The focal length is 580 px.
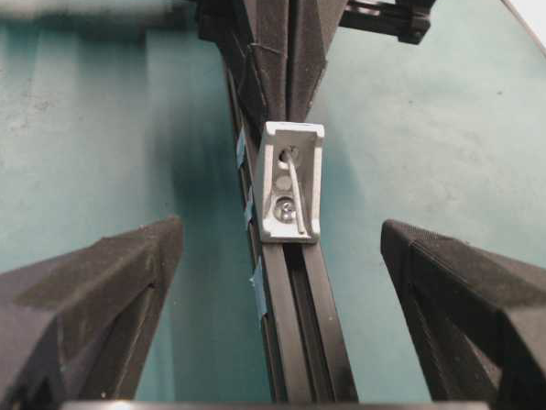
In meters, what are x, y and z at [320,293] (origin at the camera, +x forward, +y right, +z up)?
(0.176, 0.014, -0.027)

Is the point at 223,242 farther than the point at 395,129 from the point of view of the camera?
No

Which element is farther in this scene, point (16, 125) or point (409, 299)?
point (16, 125)

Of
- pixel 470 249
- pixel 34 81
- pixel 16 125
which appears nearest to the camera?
pixel 470 249

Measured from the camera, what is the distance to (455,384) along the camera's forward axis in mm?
125

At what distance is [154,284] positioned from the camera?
0.469ft

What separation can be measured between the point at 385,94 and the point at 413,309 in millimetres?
189

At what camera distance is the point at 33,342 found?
8.8cm

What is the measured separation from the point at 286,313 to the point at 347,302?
0.178ft

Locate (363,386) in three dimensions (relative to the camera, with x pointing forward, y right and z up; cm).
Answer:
(19.7, 3.1, -6.1)

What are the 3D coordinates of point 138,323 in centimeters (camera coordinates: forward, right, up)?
(13.5, -3.1, -2.8)

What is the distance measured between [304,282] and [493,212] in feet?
0.400

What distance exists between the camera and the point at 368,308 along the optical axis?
21.8 cm

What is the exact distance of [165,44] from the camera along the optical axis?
30.7cm

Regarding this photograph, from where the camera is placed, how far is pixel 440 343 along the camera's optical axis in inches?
5.22

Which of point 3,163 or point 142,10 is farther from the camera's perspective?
point 142,10

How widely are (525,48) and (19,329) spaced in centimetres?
35.7

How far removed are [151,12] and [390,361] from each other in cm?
23.0

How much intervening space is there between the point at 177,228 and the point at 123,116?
123mm

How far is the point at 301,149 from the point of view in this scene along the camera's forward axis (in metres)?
0.190

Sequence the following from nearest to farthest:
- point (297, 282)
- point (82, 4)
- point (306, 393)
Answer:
1. point (306, 393)
2. point (297, 282)
3. point (82, 4)

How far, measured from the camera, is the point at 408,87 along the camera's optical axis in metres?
0.316

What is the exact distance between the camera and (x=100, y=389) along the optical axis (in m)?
0.123
